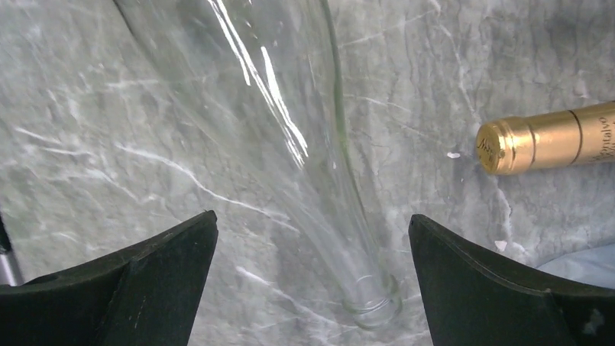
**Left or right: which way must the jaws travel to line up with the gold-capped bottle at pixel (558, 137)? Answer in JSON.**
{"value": "right"}

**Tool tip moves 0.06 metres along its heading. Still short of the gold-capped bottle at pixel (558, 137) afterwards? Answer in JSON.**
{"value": false}

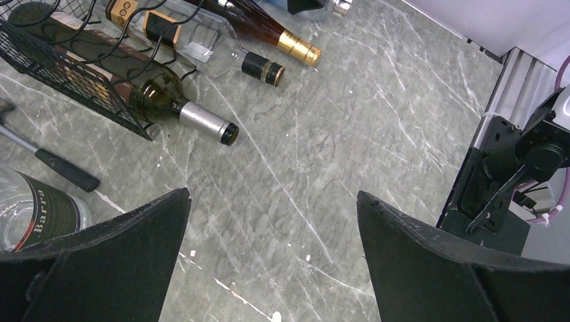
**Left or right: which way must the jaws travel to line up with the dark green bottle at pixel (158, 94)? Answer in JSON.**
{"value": "left"}

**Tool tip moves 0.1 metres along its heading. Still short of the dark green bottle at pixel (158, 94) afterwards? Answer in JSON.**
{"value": true}

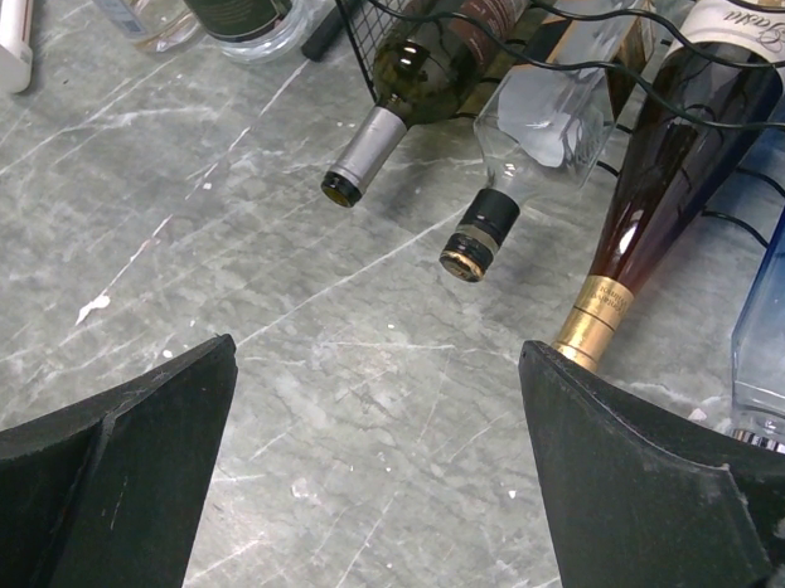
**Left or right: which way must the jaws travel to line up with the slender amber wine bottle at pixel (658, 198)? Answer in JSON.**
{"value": "right"}

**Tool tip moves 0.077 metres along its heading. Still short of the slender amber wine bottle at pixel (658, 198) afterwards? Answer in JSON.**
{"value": true}

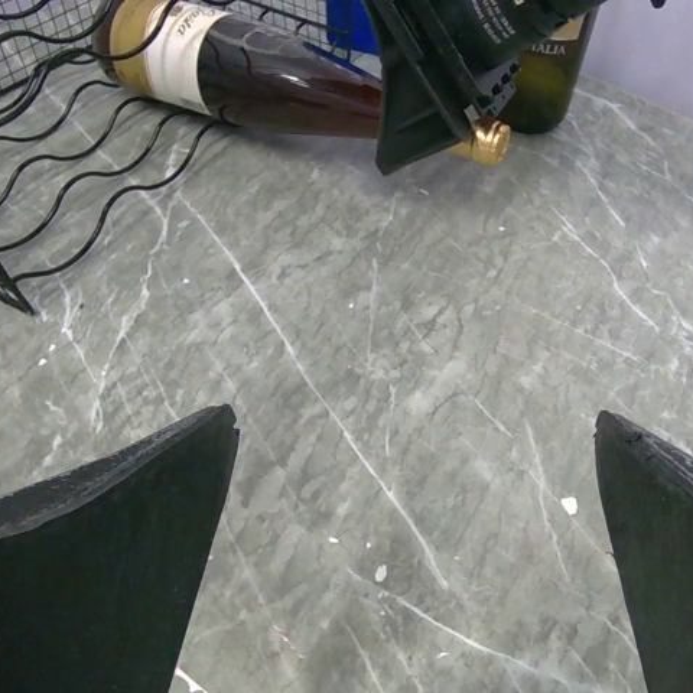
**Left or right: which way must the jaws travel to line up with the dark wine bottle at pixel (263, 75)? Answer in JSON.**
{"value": "left"}

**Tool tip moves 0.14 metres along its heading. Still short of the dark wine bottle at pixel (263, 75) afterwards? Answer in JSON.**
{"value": true}

